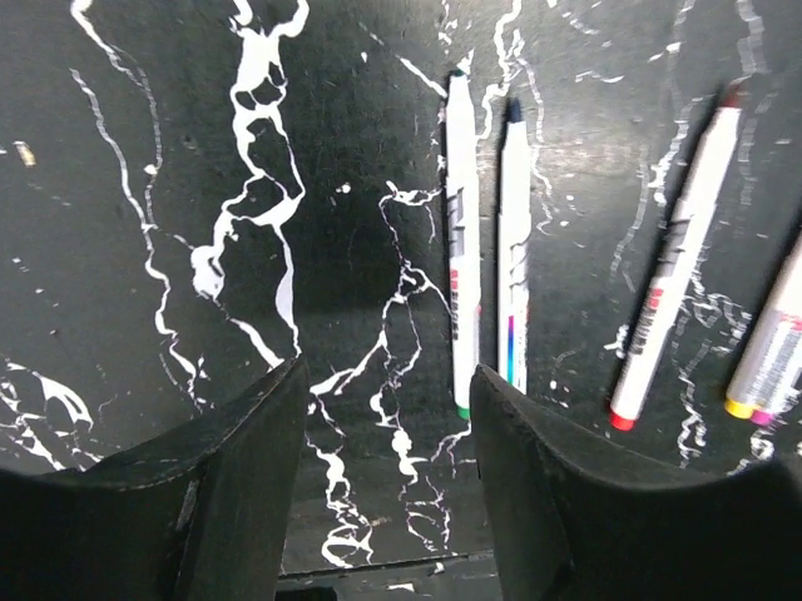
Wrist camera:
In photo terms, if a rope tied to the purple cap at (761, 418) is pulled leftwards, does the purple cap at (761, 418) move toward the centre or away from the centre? Toward the centre
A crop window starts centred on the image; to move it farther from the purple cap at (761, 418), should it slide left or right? Left
